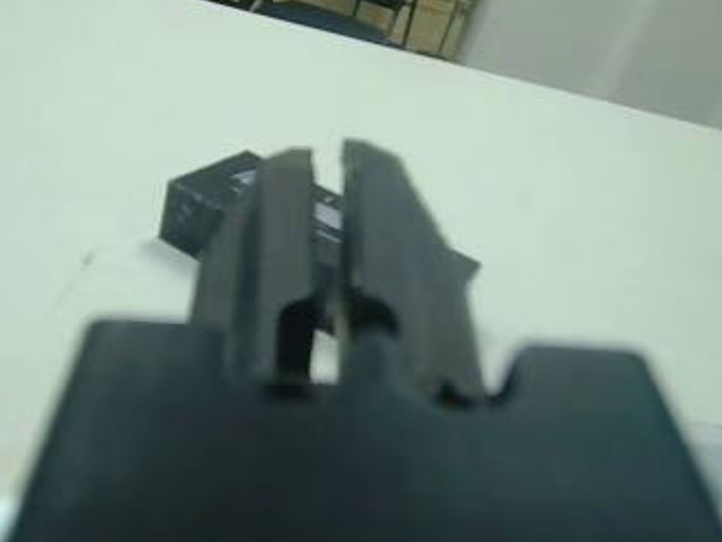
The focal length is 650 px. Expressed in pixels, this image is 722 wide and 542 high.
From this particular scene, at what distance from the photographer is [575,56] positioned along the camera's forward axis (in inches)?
100.44

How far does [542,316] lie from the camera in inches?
11.08

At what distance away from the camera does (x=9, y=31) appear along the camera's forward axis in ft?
1.252

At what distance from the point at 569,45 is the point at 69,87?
2.523 m

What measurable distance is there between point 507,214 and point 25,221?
24.5 centimetres

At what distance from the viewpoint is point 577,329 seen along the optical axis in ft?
0.920

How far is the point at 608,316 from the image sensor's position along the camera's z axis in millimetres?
300

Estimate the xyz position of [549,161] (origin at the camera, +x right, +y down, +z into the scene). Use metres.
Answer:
(0.137, -0.080, 0.477)

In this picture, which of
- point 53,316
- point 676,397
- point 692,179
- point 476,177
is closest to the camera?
point 53,316

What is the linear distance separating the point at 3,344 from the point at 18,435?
0.106 ft

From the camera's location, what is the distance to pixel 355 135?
40.2 cm

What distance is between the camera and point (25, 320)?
18.7 cm

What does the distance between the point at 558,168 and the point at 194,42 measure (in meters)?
0.284

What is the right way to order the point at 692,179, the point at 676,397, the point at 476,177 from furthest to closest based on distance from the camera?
1. the point at 692,179
2. the point at 476,177
3. the point at 676,397

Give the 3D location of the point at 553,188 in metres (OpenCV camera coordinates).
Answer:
(0.125, -0.054, 0.427)

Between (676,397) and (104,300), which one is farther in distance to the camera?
(676,397)

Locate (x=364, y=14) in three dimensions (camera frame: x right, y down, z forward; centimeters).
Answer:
(1.4, -97.2, 238.6)

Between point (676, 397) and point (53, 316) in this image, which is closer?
point (53, 316)

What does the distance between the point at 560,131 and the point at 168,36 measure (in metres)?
0.335

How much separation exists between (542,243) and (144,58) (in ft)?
0.907

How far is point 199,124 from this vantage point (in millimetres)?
345

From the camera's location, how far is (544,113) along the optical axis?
1.961 ft
